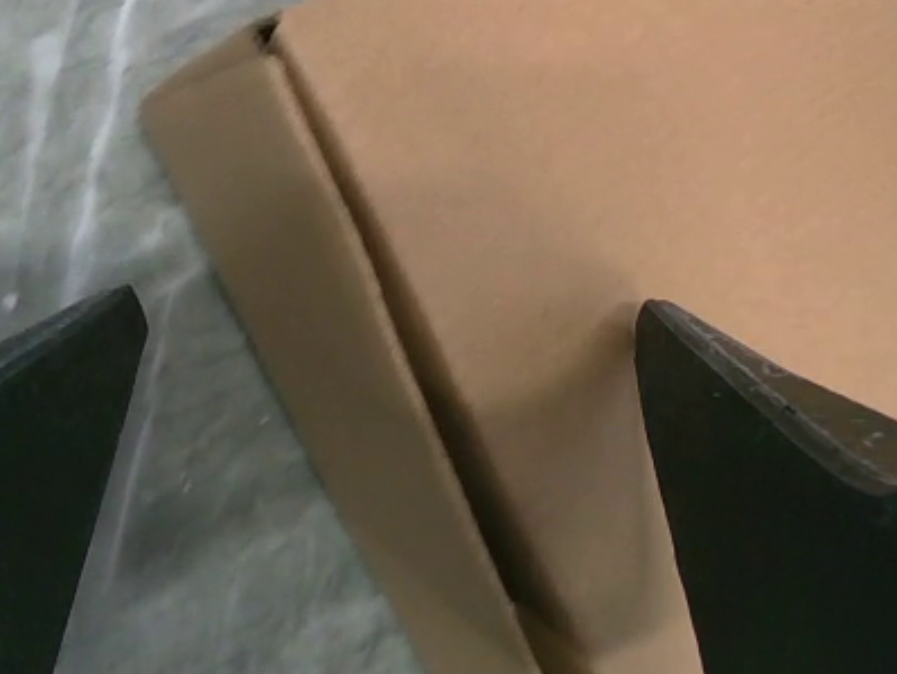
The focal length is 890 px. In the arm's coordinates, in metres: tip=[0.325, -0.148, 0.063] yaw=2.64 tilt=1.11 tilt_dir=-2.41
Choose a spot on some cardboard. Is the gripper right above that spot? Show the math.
Cardboard: pixel (740, 82)
Spot straight below the gripper: (383, 315)
Error right in the image ≈ 0.080 m
Error up in the image ≈ 0.050 m
Image right, in the arm's axes = (cos(yaw), sin(yaw)) = (cos(2.64), sin(2.64)) = (-0.877, 0.481)
Image up, in the arm's axes = (-sin(yaw), cos(yaw)) = (-0.481, -0.877)
Move = error right × image right + error up × image up = 0.080 × (-0.877, 0.481) + 0.050 × (-0.481, -0.877) = (-0.094, -0.005) m
Target = tip + move = (0.325, -0.148) + (-0.094, -0.005) = (0.231, -0.153) m
Length of the move = √((-0.094)² + (-0.005)²) = 0.094 m
Lined up (within 0.02 m)? 0.094 ≥ 0.02, so no
